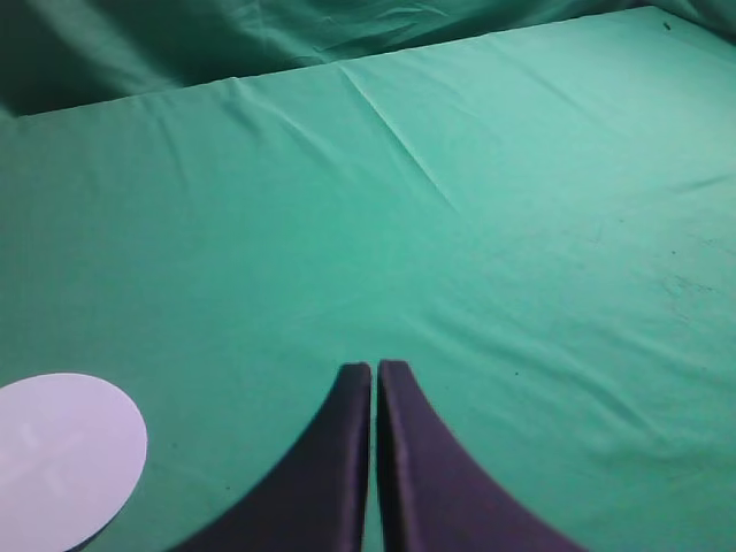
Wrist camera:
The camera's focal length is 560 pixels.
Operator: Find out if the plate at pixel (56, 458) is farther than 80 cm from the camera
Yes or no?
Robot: no
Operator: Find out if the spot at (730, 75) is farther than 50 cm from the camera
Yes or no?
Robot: yes
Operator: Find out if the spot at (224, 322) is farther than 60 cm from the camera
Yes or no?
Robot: no
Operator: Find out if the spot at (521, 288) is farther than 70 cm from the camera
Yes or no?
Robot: no
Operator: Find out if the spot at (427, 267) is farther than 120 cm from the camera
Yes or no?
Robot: no
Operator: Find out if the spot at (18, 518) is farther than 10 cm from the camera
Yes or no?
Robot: yes
